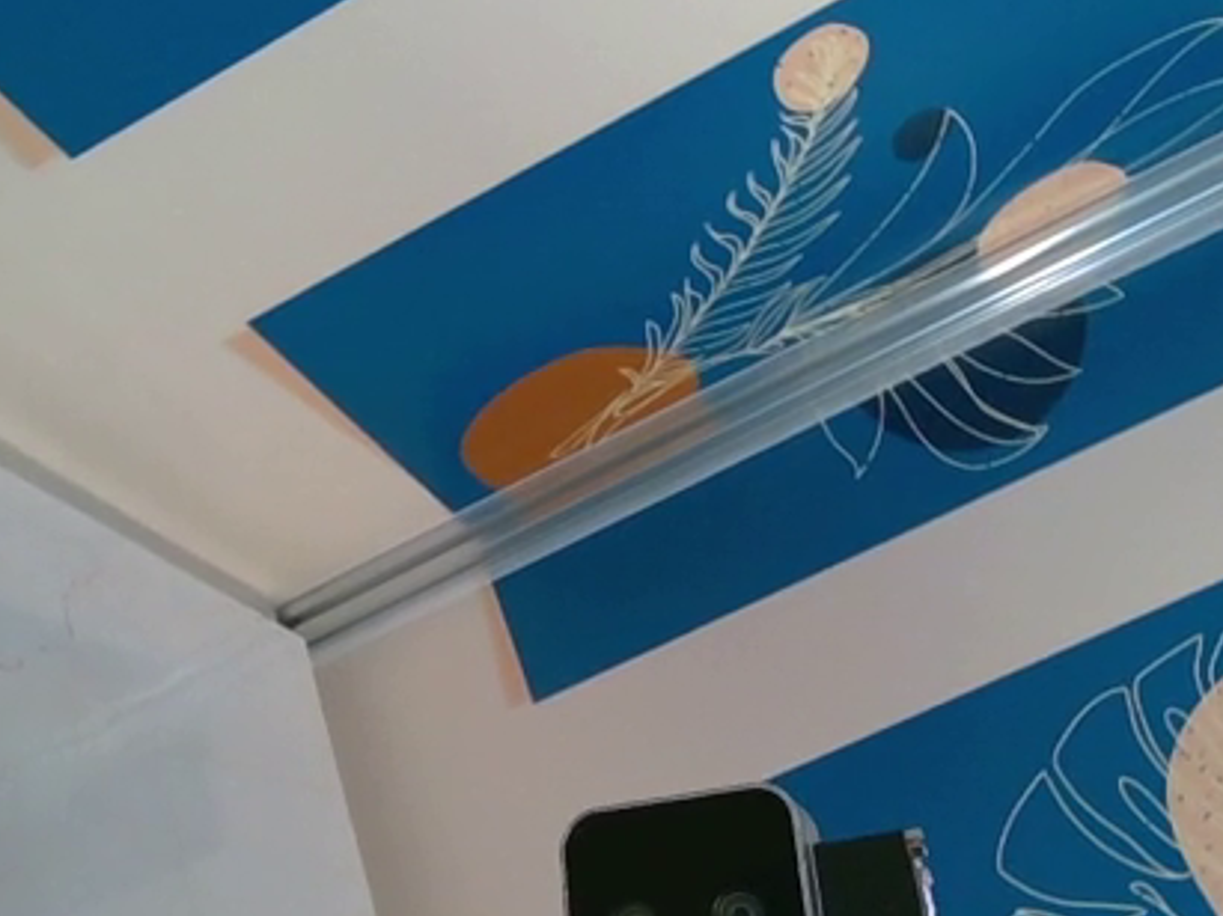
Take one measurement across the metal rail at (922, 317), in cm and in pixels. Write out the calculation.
True size ≈ 5.5 cm
Edge pixels: (909, 290), (945, 362)
Size in pixels = √((945 − 909)² + (362 − 290)²) = 80 px
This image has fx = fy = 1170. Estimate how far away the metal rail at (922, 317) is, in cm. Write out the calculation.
Distance = focal length × true size / size in pixels = 1170 × 5.5 / 80 = 80.4 cm
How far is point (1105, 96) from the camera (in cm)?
67.6
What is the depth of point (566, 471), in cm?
81.2
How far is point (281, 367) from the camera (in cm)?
63.3
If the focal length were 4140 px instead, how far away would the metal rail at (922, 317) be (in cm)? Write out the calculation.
Distance = focal length × true size / size in pixels = 4140 × 5.5 / 80 = 284.6 cm
